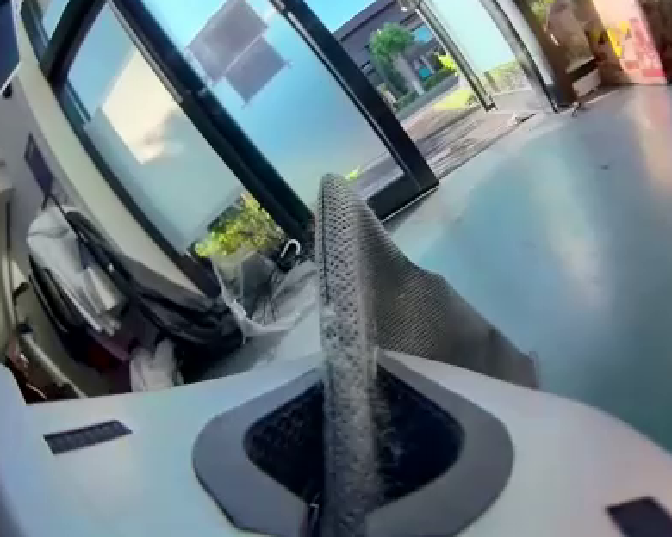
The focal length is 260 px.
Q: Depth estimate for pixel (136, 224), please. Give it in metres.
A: 1.601 m.
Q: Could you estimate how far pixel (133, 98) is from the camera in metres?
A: 1.230 m from the camera.
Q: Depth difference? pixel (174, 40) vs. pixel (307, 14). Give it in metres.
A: Depth difference is 0.147 m.
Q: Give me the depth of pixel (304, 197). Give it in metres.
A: Roughly 1.425 m.
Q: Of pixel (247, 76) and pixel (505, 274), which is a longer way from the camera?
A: It would be pixel (247, 76).
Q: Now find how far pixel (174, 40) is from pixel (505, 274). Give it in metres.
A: About 1.909 m apart.
